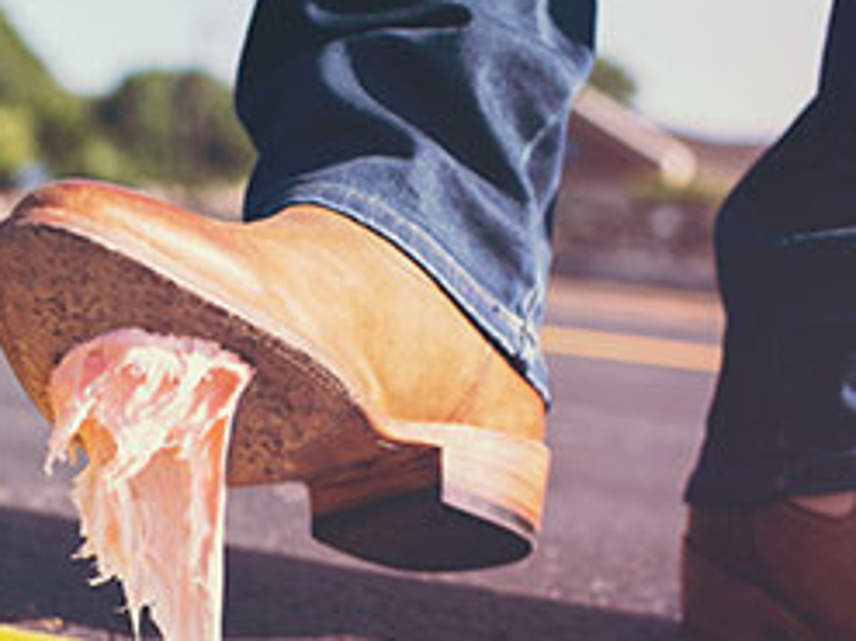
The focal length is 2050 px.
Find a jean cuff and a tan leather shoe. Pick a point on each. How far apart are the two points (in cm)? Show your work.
Jean cuff: at (424, 258), depth ≈ 90.7 cm
Tan leather shoe: at (310, 355), depth ≈ 81.4 cm
Offset across the image ≈ 7.4 cm
Depth offset = 90.7 - 81.4 = 9.3 cm
Total distance = √(offset across the image² + depth offset²) = √(7.4² + 9.3²) = 11.9 cm
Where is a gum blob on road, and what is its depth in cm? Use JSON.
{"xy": [150, 528], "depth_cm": 83.6}
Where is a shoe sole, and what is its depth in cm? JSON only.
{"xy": [282, 407], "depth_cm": 83.7}
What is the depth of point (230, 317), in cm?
78.6
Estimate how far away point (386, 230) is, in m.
0.902
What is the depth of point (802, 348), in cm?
98.4
